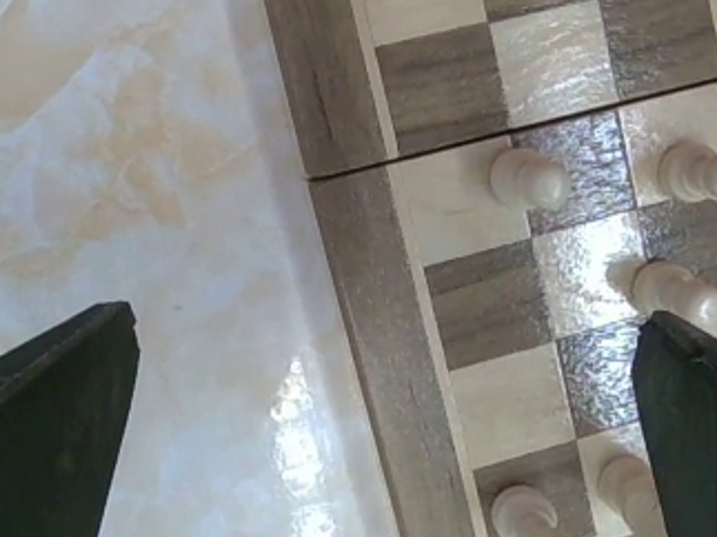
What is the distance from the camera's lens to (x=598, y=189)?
0.233 meters

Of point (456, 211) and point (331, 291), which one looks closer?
point (456, 211)

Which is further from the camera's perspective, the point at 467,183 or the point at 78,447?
the point at 467,183

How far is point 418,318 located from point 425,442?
0.035 metres

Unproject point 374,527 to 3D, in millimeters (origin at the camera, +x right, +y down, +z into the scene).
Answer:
(5, 79, 269)

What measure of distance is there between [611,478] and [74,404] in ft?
0.554

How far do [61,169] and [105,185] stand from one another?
0.013 m

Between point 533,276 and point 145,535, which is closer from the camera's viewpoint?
point 533,276

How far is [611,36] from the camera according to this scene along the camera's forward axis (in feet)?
0.744

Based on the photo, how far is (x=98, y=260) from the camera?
24.6cm

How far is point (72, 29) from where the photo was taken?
9.24 inches

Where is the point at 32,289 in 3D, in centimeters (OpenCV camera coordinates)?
(-9.1, 0.6, 24.5)

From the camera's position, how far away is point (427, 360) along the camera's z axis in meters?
0.235

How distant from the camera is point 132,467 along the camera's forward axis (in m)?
0.257

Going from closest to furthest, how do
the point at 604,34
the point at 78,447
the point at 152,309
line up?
the point at 78,447, the point at 604,34, the point at 152,309

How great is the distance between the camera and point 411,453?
23.9 centimetres

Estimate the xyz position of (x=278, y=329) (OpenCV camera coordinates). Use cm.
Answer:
(-2.3, 1.8, 25.5)

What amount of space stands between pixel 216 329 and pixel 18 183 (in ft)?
0.224

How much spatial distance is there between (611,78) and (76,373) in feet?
0.537

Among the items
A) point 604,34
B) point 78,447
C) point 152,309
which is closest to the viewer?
point 78,447

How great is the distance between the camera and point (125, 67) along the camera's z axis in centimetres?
23.8

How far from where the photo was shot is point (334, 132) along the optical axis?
0.222m

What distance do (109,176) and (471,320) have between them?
0.354 ft
